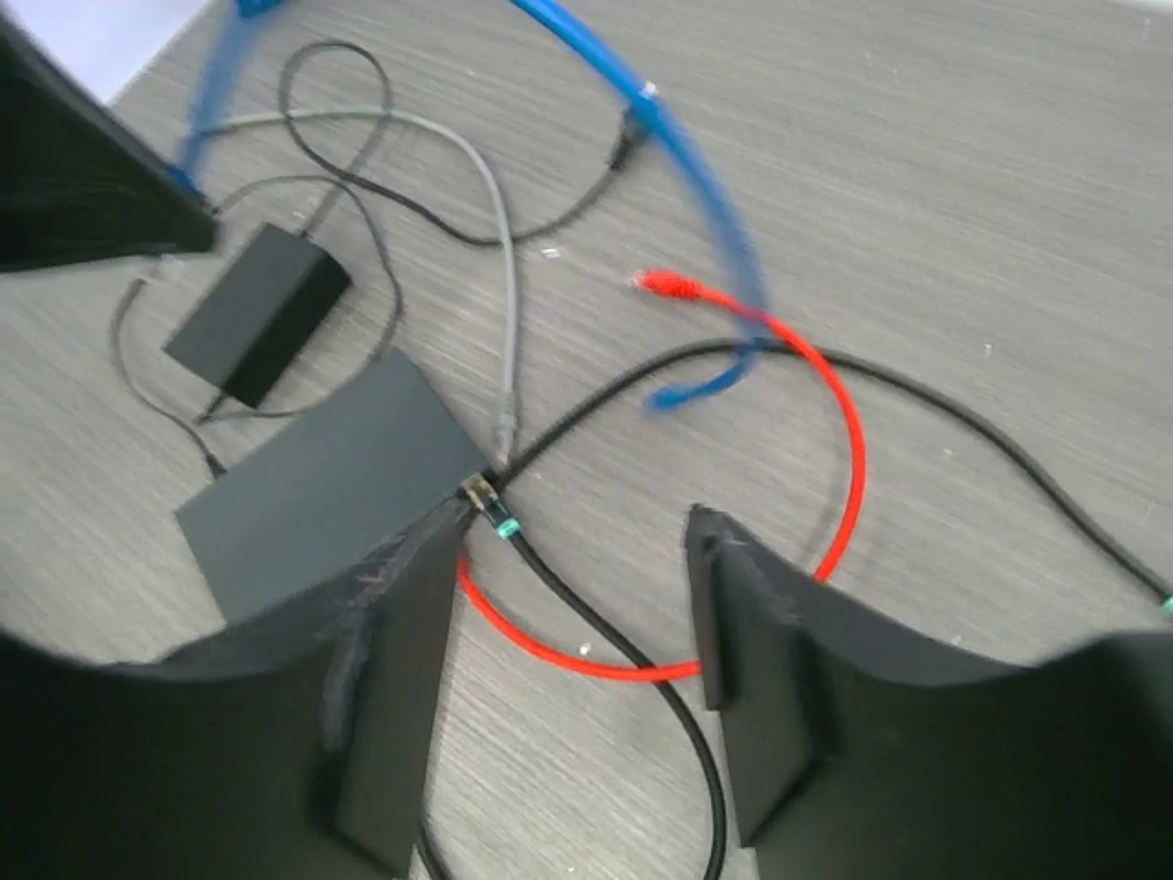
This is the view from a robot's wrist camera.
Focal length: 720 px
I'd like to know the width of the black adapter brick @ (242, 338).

approximately 6.5 cm

